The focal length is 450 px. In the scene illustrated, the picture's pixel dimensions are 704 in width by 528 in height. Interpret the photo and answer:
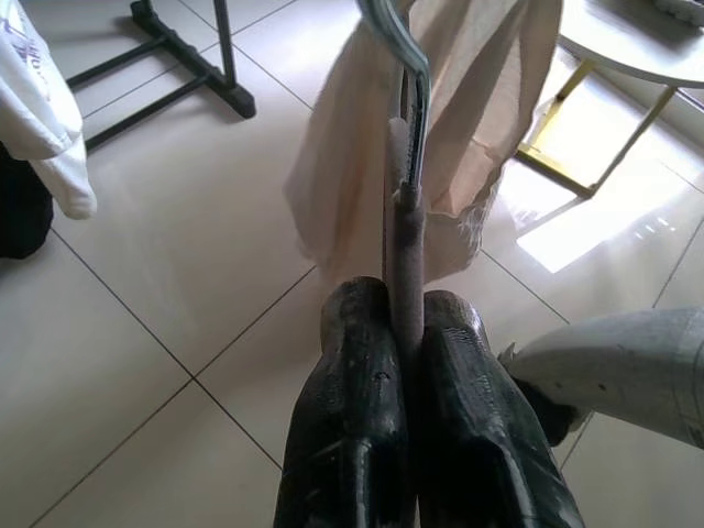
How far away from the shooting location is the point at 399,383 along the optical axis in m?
0.07

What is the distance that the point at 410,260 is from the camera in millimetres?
76

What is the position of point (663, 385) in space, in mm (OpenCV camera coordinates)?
(207, 80, 294)

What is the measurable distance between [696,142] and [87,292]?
4.820ft

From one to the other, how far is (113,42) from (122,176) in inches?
14.08

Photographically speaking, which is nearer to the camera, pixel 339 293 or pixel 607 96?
pixel 339 293

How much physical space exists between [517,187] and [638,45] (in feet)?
1.42

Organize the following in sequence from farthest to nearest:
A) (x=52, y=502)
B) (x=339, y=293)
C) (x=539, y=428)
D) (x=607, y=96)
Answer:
(x=607, y=96) > (x=52, y=502) > (x=339, y=293) > (x=539, y=428)

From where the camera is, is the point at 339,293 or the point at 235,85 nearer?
the point at 339,293

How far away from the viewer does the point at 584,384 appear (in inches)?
13.80

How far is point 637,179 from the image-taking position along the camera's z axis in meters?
1.07

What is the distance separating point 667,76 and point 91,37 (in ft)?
3.57

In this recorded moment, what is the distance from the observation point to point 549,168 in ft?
3.39

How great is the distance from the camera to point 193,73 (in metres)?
0.92

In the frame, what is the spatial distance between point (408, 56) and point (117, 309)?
81.8 centimetres

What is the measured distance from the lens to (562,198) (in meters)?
1.01

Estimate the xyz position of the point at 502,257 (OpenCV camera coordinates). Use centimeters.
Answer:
(31.4, -1.7, 94.2)

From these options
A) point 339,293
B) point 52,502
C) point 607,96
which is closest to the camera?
point 339,293

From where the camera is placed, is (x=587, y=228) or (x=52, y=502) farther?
(x=587, y=228)

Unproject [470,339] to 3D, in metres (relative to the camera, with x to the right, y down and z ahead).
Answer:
(0.019, 0.012, 0.071)

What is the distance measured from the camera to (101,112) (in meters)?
0.88

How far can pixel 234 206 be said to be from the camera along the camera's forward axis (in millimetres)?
847

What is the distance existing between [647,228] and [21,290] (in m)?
1.29
